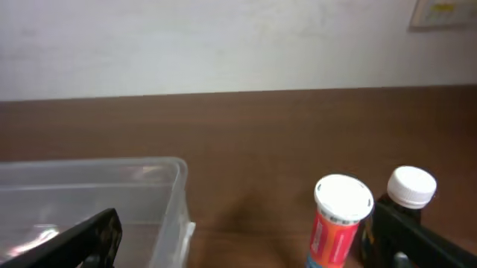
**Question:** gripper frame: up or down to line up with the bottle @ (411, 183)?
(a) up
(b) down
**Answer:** b

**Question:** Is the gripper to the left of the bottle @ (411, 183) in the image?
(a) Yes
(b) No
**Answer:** a

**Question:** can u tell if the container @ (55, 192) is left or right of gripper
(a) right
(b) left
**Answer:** b

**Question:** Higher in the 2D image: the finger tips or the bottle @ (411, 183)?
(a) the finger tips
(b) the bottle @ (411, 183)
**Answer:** b

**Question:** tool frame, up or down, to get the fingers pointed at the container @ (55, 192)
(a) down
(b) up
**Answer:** a

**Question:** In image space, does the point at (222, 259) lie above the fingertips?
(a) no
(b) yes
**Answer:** a

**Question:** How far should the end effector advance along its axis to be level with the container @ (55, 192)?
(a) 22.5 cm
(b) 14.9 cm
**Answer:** b

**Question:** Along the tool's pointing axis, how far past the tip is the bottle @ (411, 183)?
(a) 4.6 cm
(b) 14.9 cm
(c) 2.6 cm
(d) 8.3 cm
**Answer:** d

